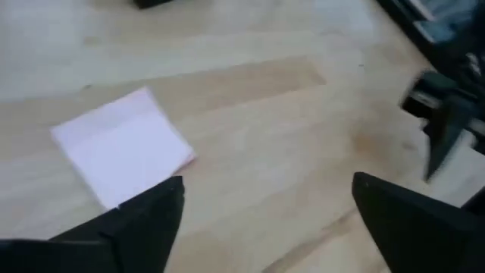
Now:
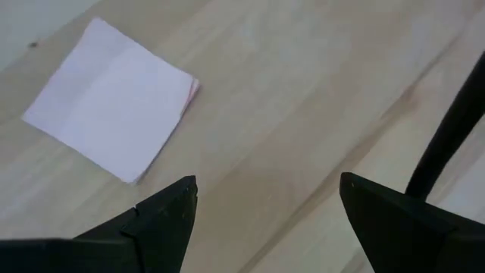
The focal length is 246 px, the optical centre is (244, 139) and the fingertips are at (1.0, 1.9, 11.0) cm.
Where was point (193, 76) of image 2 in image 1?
[193, 148]
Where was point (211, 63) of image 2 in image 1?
[209, 145]
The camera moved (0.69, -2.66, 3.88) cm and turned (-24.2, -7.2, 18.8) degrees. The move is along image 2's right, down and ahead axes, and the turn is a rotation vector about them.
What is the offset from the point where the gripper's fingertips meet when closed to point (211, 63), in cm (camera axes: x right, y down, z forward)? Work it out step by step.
In image 1: (209, 145)
Lens distortion: small
Corrected for the turn = (209, 145) rotated by (24.2, 7.2, -18.8) degrees = (225, 45)
Disparity in y = 45 - 63 = -18 px
Pixels from centre = 45 - 139 = -94 px
Depth = (focal length * move down - pixels from centre * move ahead) / disparity = (246 * (-2.66) - (-94) * 3.88) / (-18) = (-654.36 - (-364.72)) / (-18) = -289.64 / (-18) = 16.1 cm
Right of the camera = (x - centre x) * depth / focal length = (211 - 244) * 16.1 / 246 = -2.2 cm
Down from the camera = (y - centre y) * depth / focal length = (63 - 139) * 16.1 / 246 = -5.0 cm
Offset = (right, down, depth) - fingertips = (-2.2, -5.0, 16.1) - (1.0, 1.9, 11.0) = (-3.2, -6.9, 5.1) cm
Between the fingers? no
